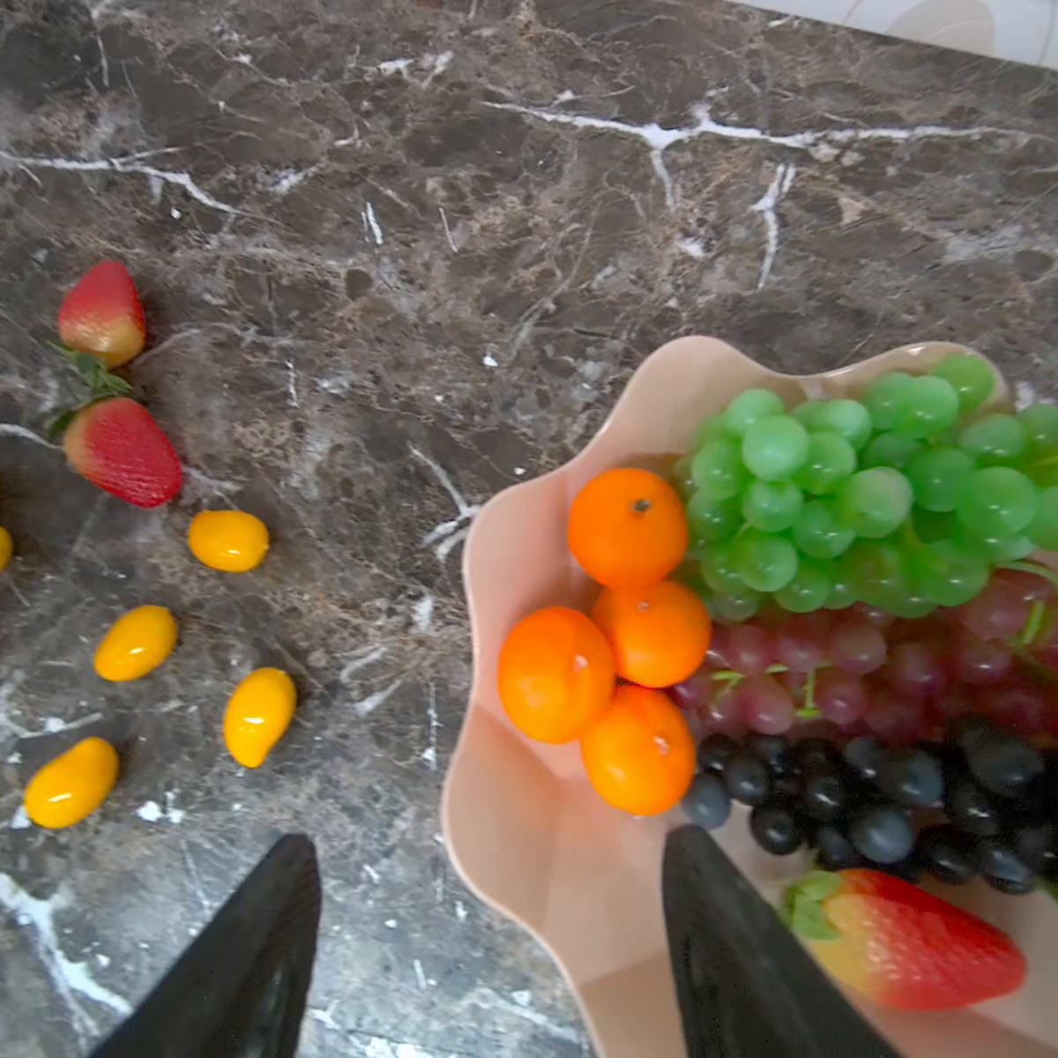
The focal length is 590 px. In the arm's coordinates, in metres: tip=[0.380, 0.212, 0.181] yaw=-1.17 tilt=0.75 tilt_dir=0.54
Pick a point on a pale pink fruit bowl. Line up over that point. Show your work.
Pale pink fruit bowl: pixel (549, 853)
Going straight down, the gripper lands at: (530, 772)
Offset right in the picture ~ 0.007 m
Offset up in the picture ~ -0.026 m
Picture right, in the arm's axes = (cos(yaw), sin(yaw)) = (cos(-1.17), sin(-1.17)) = (0.390, -0.921)
Picture up, in the arm's axes = (-sin(yaw), cos(yaw)) = (0.921, 0.390)
Move = offset right * picture right + offset up * picture up = 0.007 * (0.390, -0.921) + (-0.026) * (0.921, 0.390) = (-0.021, -0.017) m
New position = tip + move = (0.380, 0.212) + (-0.021, -0.017) = (0.359, 0.195) m
Length of the move = sqrt((-0.021)**2 + (-0.017)**2) = 0.027 m
Lined up before moving (within 0.02 m)? 0.027 >= 0.02, so no
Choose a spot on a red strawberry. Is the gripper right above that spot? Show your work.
Red strawberry: pixel (102, 324)
Going straight down, the gripper lands at: (530, 772)
Offset right in the picture ~ -0.211 m
Offset up in the picture ~ 0.194 m
Picture right, in the arm's axes = (cos(yaw), sin(yaw)) = (cos(-1.17), sin(-1.17)) = (0.390, -0.921)
Picture up, in the arm's axes = (-sin(yaw), cos(yaw)) = (0.921, 0.390)
Move = offset right * picture right + offset up * picture up = -0.211 * (0.390, -0.921) + 0.194 * (0.921, 0.390) = (0.096, 0.270) m
New position = tip + move = (0.380, 0.212) + (0.096, 0.270) = (0.476, 0.482) m
Length of the move = sqrt(0.096**2 + 0.270**2) = 0.287 m
Lined up (within 0.02 m)? 0.287 >= 0.02, so no
